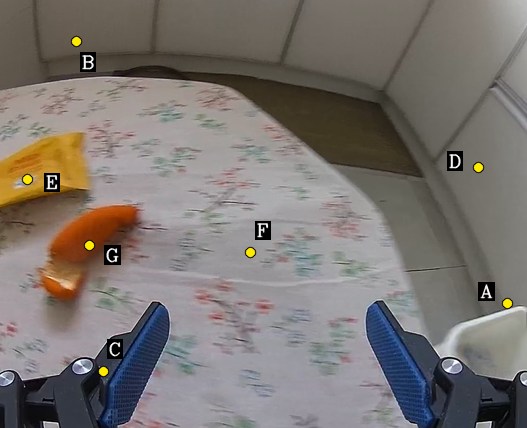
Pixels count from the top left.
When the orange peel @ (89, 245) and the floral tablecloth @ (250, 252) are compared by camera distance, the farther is the floral tablecloth.
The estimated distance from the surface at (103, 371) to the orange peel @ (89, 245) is 15.4 centimetres.
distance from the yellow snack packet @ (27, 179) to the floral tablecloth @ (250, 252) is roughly 21.0 centimetres
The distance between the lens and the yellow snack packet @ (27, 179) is 20.1 centimetres.
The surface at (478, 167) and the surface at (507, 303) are 33.7 centimetres apart.
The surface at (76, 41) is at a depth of 66.0 centimetres.
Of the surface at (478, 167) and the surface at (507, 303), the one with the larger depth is the surface at (478, 167).
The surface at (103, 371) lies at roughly 6.6 centimetres from the camera.
